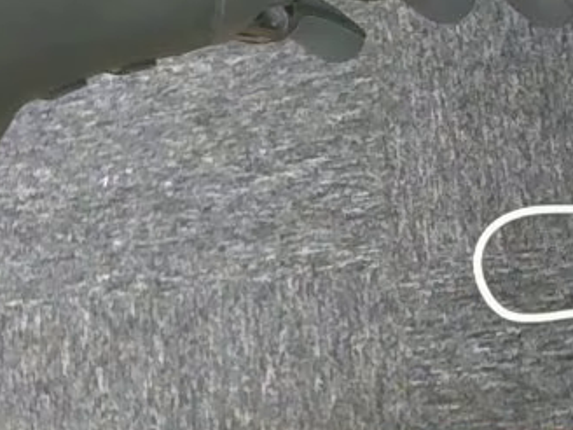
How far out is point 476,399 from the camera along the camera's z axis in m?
0.69

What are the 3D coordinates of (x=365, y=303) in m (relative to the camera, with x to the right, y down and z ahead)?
(0.080, 0.087, 0.748)

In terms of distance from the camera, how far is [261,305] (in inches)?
30.83

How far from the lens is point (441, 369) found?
2.321 ft

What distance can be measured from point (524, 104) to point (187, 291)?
39.6 cm

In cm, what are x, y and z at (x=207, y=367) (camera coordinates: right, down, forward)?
(-7.5, 15.2, 78.5)

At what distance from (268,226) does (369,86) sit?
182 millimetres

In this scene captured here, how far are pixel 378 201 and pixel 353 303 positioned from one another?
106 millimetres

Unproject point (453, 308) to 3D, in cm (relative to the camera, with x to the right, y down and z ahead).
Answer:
(16.2, 9.1, 71.9)

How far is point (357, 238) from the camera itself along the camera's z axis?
0.77 m

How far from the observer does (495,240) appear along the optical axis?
0.72 meters

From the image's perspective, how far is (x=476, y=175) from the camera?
2.440ft

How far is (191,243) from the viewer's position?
2.708 feet

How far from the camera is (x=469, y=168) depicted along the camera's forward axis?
748 millimetres

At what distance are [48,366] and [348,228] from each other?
0.34 m

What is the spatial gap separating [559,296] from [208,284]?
14.01 inches

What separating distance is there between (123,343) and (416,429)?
31.5cm

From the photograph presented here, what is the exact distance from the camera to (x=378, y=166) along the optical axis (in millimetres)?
780
